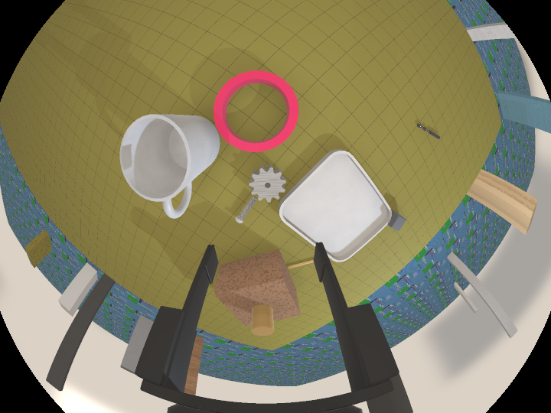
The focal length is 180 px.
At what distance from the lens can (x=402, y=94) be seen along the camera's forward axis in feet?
0.639

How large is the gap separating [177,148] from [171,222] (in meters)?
0.123

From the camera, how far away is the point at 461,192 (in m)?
0.278

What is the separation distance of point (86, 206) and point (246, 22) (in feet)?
1.442

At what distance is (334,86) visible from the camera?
0.635 feet

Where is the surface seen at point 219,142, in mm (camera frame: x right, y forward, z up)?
(-71, 216, 81)

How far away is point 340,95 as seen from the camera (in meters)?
0.200

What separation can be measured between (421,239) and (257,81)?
1.458 feet

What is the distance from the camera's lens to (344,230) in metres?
0.287

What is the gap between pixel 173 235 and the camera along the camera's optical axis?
275 millimetres

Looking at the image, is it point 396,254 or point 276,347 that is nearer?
point 396,254

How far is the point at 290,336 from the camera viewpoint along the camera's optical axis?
458 millimetres

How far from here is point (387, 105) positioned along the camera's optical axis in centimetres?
20.4

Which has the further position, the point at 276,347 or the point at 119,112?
the point at 276,347

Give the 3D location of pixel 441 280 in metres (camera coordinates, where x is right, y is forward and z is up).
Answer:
(2.170, 1.562, -0.967)

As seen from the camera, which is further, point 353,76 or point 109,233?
point 109,233

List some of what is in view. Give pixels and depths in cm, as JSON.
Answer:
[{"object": "cylinder", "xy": [262, 320], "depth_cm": 23.5}, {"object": "box", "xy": [257, 287], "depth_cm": 24.2}, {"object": "tray", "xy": [336, 206], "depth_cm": 26.6}, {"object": "gear", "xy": [268, 188], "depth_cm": 23.3}, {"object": "bolt", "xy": [246, 210], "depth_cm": 25.3}, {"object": "mug", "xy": [167, 157], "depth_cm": 20.5}]

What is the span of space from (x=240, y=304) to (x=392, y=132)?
1.172 ft
